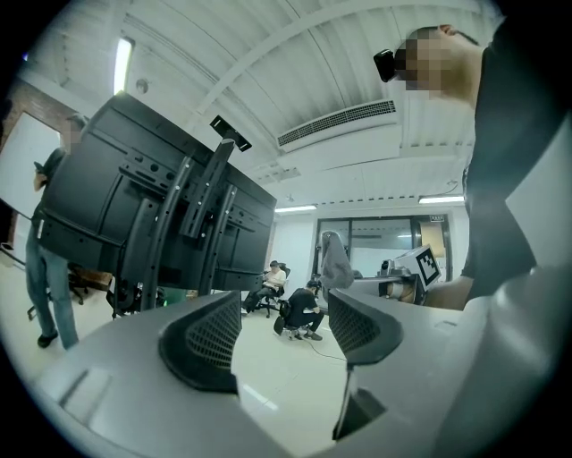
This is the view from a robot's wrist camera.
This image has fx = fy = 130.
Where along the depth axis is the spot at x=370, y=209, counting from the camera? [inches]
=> That's 126.3 inches.
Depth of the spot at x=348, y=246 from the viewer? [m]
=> 3.530 meters.
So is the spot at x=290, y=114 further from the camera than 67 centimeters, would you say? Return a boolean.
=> true
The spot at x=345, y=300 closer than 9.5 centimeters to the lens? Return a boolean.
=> true
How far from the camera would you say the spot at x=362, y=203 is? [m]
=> The spot at x=362, y=203 sits about 3.233 meters away.
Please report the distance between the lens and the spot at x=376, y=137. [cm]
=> The depth is 117.1 centimeters.
